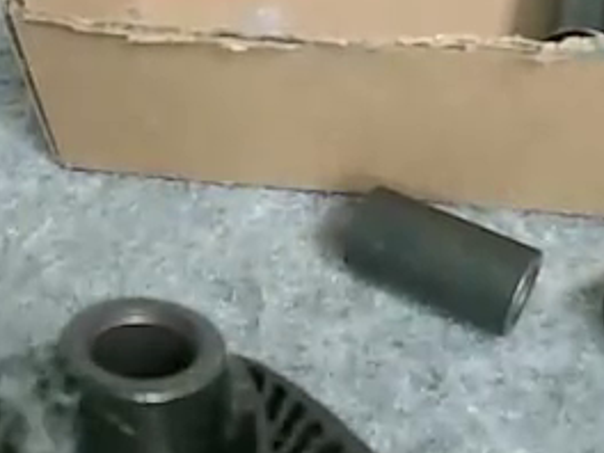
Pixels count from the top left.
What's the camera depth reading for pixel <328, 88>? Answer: That's 19.5 centimetres.
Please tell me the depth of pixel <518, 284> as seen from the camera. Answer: Approximately 19.4 centimetres.
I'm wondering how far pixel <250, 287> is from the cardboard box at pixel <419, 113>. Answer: Looks like 4.9 centimetres.
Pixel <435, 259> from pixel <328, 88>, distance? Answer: It's about 3.8 centimetres.
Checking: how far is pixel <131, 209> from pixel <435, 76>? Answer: roughly 7.5 centimetres
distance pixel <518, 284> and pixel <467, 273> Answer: About 0.9 centimetres.
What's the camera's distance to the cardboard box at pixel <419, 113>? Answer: It's about 19.8 centimetres away.
